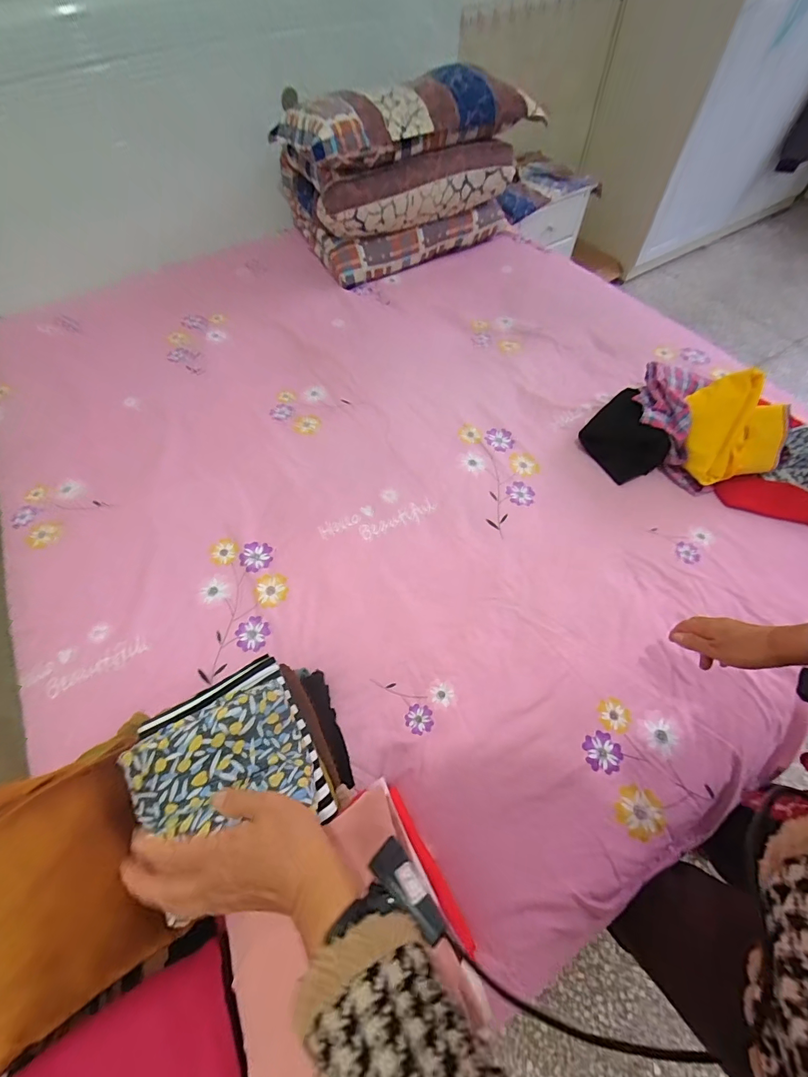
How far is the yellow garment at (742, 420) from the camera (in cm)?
78.2
